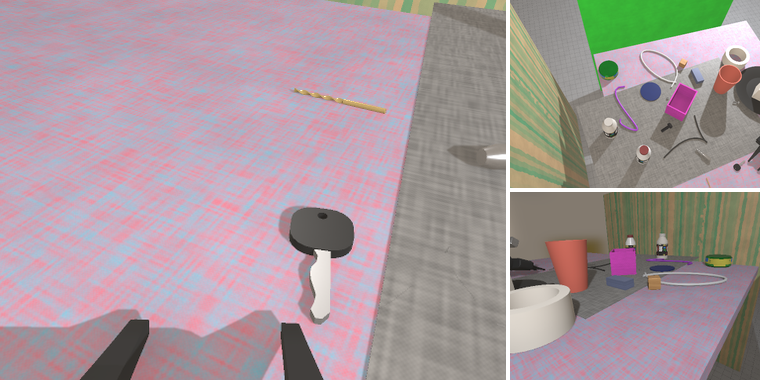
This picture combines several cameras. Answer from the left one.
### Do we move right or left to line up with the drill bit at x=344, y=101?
Right, judging by the image.

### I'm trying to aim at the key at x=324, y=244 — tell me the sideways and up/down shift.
Jog 36 mm to the right and 13 mm up.

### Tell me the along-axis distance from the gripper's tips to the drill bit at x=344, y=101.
Estimated 156 mm.

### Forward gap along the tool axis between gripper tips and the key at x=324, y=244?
Roughly 34 mm.

